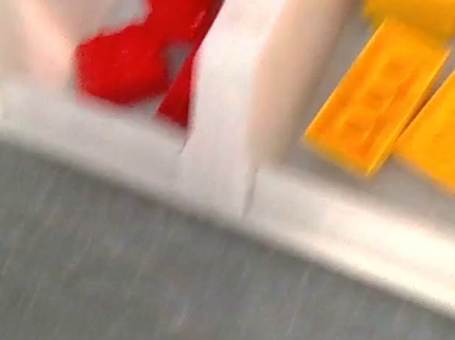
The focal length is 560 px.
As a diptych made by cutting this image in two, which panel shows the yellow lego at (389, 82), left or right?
right
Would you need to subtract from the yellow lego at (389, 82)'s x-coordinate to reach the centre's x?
yes
